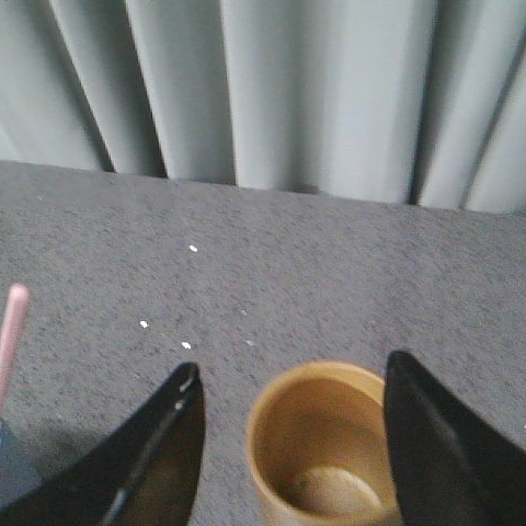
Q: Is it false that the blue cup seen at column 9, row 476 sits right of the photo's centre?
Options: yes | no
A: yes
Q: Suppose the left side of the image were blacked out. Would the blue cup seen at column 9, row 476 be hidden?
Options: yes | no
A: yes
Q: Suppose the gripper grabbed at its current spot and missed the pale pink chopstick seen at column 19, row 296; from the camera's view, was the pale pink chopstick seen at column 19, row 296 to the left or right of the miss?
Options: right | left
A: left
